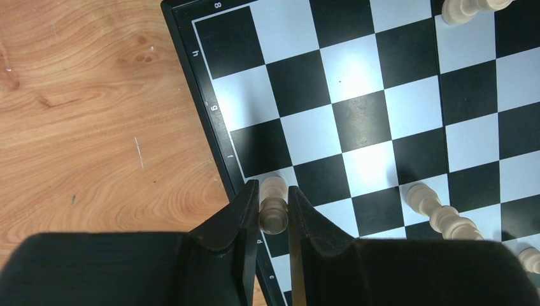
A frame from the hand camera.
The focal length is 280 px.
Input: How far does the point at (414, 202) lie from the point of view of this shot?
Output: About 173 millimetres.
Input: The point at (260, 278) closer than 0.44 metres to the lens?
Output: yes
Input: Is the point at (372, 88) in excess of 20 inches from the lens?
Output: no
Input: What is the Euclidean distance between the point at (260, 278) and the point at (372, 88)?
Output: The distance is about 152 millimetres.
